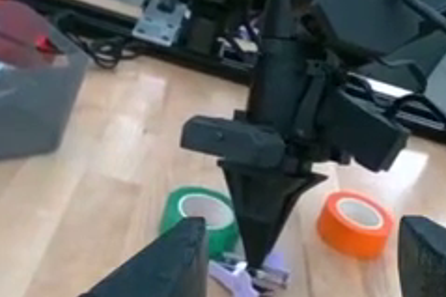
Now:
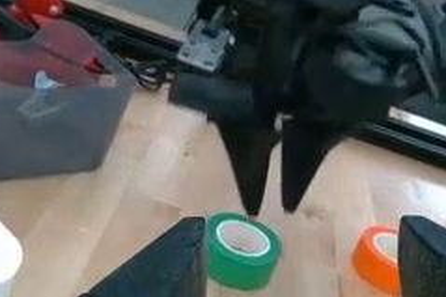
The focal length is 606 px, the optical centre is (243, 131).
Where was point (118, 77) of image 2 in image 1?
[72, 57]
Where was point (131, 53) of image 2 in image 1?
[85, 31]
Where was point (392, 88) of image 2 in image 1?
moved
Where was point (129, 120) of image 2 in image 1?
[85, 100]
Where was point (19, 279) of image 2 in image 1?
out of view
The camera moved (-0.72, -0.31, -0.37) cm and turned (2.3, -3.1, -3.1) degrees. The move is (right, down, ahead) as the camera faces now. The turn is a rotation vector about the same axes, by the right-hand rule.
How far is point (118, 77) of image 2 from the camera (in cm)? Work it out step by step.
In image 1: (72, 57)
Lens distortion: small
With the camera's turn undone = (72, 57) rotated by (-2.3, 3.1, 3.1) degrees = (111, 74)
Parallax in x = 111 - 118 = -7 px, too small to triangulate
Estimated depth: about 51.8 cm
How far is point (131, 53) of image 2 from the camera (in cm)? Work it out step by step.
In image 1: (85, 31)
Lens distortion: small
With the camera's turn undone = (85, 31) rotated by (-2.3, 3.1, 3.1) degrees = (125, 50)
Parallax in x = 125 - 131 = -6 px, too small to triangulate
Estimated depth: about 74.7 cm
